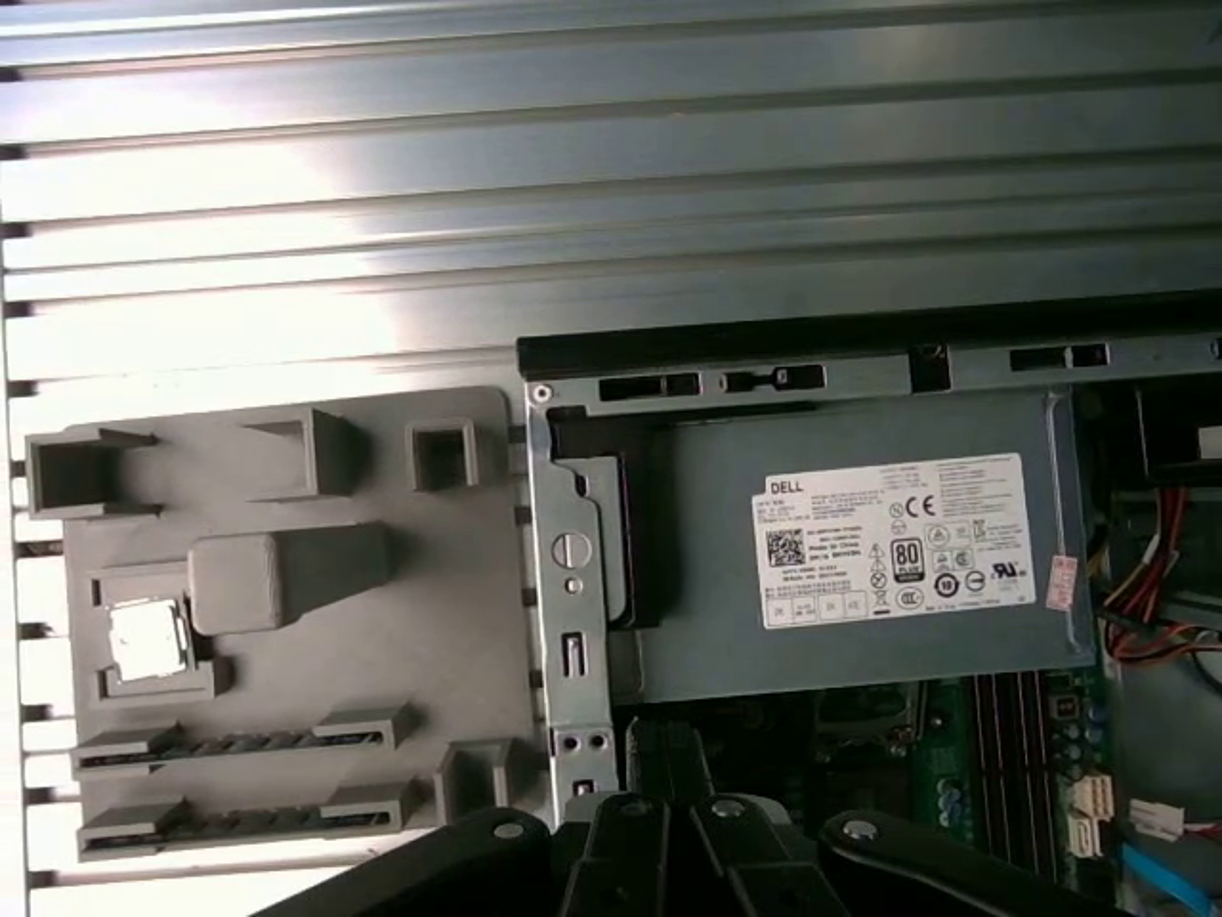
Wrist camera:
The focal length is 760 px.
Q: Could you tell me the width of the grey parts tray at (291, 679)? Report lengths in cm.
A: about 22 cm
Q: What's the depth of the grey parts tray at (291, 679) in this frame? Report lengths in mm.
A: about 359 mm
